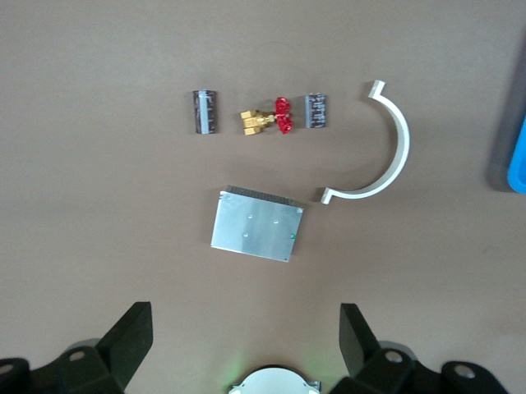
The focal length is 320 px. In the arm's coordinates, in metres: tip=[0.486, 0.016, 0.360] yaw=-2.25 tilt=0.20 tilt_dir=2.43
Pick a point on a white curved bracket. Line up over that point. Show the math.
White curved bracket: pixel (393, 171)
Spot straight below the gripper: (260, 173)
Error right in the image ≈ 0.207 m
Error up in the image ≈ 0.003 m
Image right, in the arm's axes = (cos(yaw), sin(yaw)) = (cos(-2.25), sin(-2.25)) = (-0.628, -0.778)
Image up, in the arm's axes = (-sin(yaw), cos(yaw)) = (0.778, -0.628)
Move = error right · image right + error up · image up = 0.207 · (-0.628, -0.778) + 0.003 · (0.778, -0.628) = (-0.128, -0.163) m
Goal = tip + move = (0.486, 0.016) + (-0.128, -0.163) = (0.358, -0.147) m
Length of the move = √((-0.128)² + (-0.163)²) = 0.207 m
Lined up before the move (within 0.02 m)? 0.207 ≥ 0.02, so no
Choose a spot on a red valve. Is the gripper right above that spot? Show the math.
Red valve: pixel (283, 121)
Spot straight below the gripper: (260, 173)
Error right in the image ≈ 0.037 m
Error up in the image ≈ 0.084 m
Image right, in the arm's axes = (cos(yaw), sin(yaw)) = (cos(-2.25), sin(-2.25)) = (-0.628, -0.778)
Image up, in the arm's axes = (-sin(yaw), cos(yaw)) = (0.778, -0.628)
Move = error right · image right + error up · image up = 0.037 · (-0.628, -0.778) + 0.084 · (0.778, -0.628) = (0.042, -0.082) m
Goal = tip + move = (0.486, 0.016) + (0.042, -0.082) = (0.528, -0.066) m
Length of the move = √(0.042² + (-0.082)²) = 0.092 m
Lined up (within 0.02 m)? 0.092 ≥ 0.02, so no
